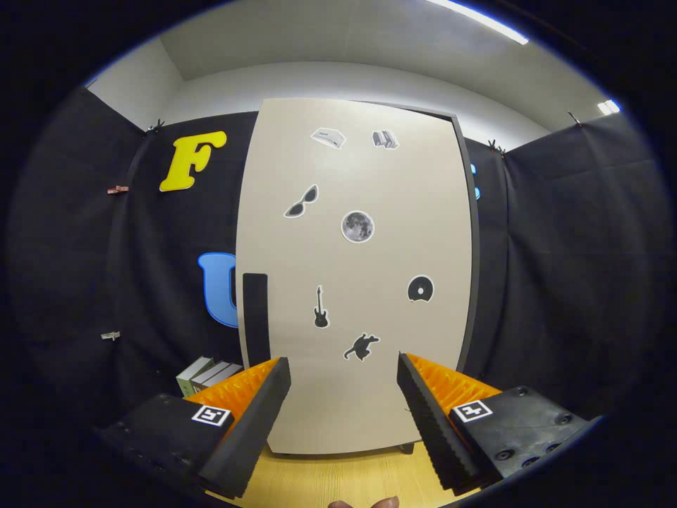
<question>Distance, the cabinet door at 355,282 to point 252,213 (centimeters)? Just the number.</question>
<answer>14.8</answer>
<question>Distance, point 307,119 to point 257,204 (centimeters)? Just the number.</question>
<answer>15.3</answer>
<question>Distance, point 503,393 to point 223,121 (centimeters)? Just the number.</question>
<answer>126.3</answer>
